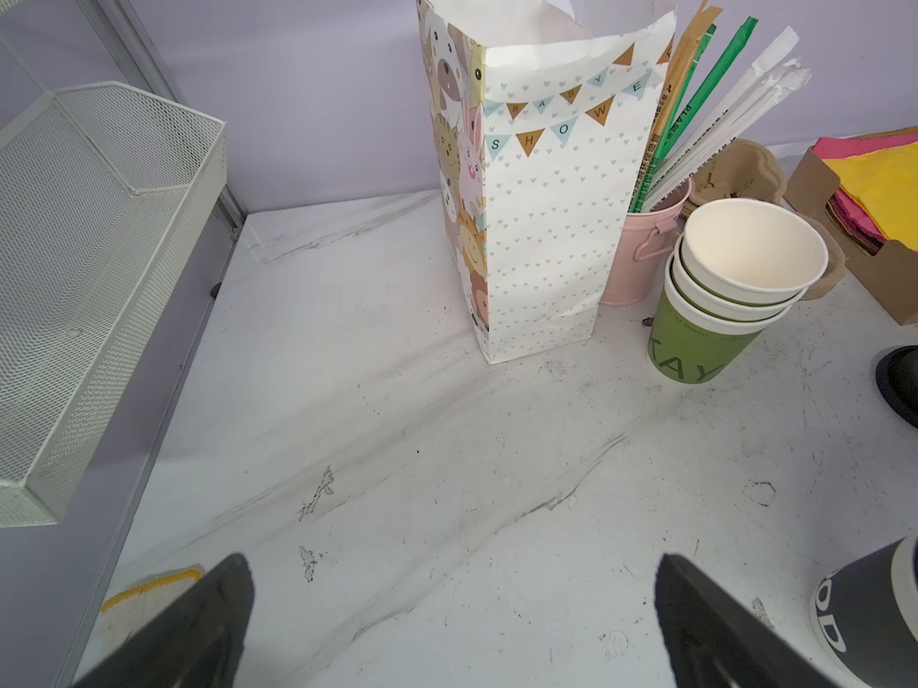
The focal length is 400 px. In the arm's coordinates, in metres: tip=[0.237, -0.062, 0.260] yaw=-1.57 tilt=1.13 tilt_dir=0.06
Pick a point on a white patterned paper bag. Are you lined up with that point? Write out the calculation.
White patterned paper bag: at (546, 106)
Where the gripper would land if it went straight down: (493, 652)
Gap right in the picture ~ 0.054 m
Gap up in the picture ~ 0.227 m
Picture right, in the arm's axes = (cos(yaw), sin(yaw)) = (cos(-1.57), sin(-1.57)) = (0.001, -1.000)
Picture up, in the arm's axes = (-sin(yaw), cos(yaw)) = (1.000, 0.001)
Move = gap right * picture right + gap up * picture up = 0.054 * (0.001, -1.000) + 0.227 * (1.000, 0.001) = (0.227, -0.054) m
New position = tip + move = (0.237, -0.062) + (0.227, -0.054) = (0.464, -0.116) m
Length of the move = sqrt(0.227**2 + (-0.054)**2) = 0.233 m
Lined up (within 0.02 m)? 0.233 >= 0.02, so no
